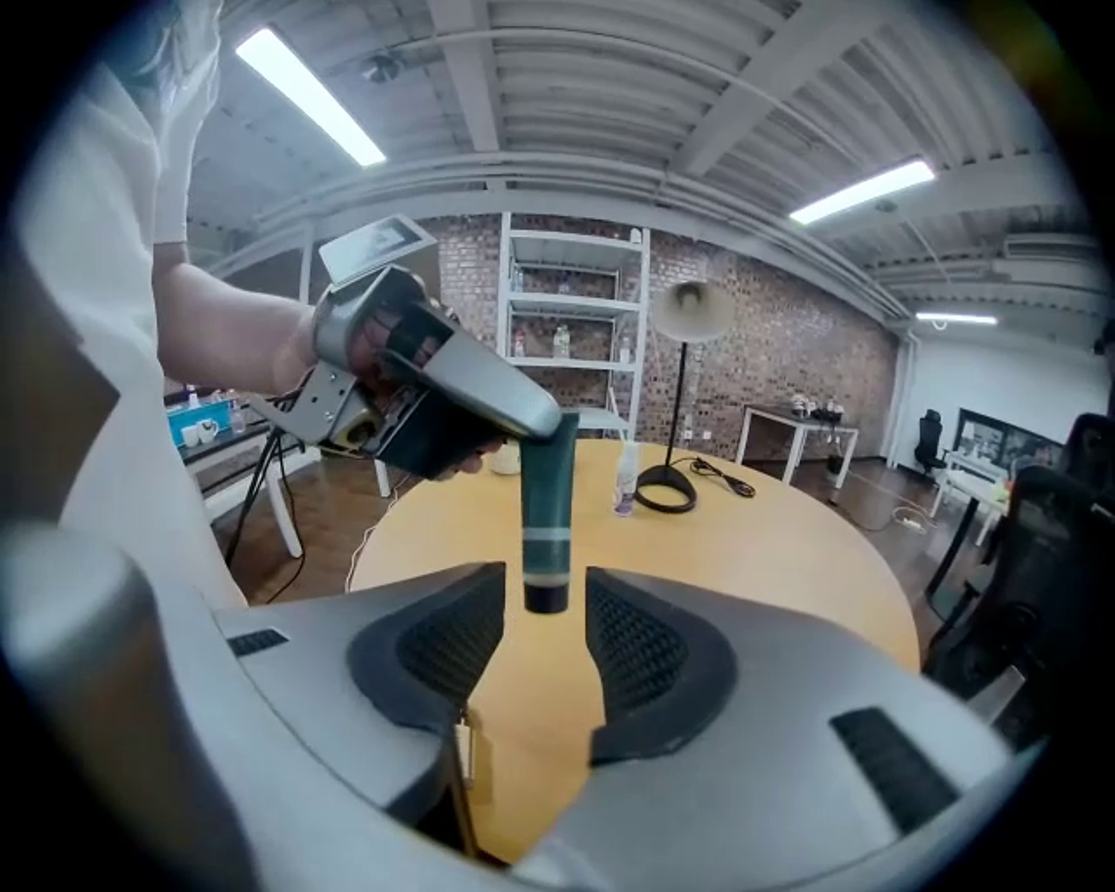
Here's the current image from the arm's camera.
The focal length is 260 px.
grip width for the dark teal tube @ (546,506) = 1.0 in
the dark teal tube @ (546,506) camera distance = 5.2 in
